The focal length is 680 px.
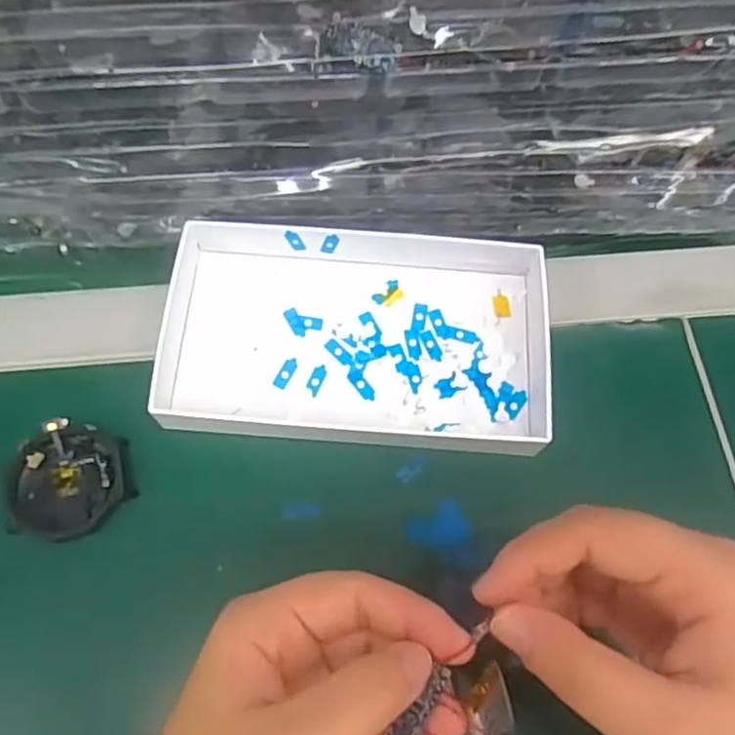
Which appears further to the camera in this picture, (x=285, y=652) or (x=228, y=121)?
(x=228, y=121)

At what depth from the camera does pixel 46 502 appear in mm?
300

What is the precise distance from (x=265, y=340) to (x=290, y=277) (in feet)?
0.124

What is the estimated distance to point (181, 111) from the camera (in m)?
0.292

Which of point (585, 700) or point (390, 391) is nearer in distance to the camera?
point (585, 700)

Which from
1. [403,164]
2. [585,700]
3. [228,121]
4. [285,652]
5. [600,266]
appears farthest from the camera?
[600,266]

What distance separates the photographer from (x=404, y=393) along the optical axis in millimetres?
324

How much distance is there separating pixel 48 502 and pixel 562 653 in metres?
0.222

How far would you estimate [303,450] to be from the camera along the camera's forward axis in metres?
0.310

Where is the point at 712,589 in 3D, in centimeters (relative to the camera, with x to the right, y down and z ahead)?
(9.6, 6.2, 19.3)

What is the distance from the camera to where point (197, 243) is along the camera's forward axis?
0.341 m

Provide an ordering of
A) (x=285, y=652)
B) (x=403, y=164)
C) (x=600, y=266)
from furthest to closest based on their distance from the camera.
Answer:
1. (x=600, y=266)
2. (x=403, y=164)
3. (x=285, y=652)

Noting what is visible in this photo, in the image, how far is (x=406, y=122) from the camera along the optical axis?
0.984ft

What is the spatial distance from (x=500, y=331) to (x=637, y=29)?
0.469ft

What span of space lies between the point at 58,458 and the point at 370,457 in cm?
14.0

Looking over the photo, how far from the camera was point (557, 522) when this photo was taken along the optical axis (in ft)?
0.700

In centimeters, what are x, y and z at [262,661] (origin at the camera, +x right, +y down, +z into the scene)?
(-3.2, 9.0, 21.2)

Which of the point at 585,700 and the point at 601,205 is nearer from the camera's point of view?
the point at 585,700

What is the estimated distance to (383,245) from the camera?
336 millimetres

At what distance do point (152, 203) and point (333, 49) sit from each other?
0.423 ft

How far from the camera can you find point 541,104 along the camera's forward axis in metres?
0.300

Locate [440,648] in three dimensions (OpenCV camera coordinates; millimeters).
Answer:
(23, 88, 218)

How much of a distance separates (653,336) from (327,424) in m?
0.168
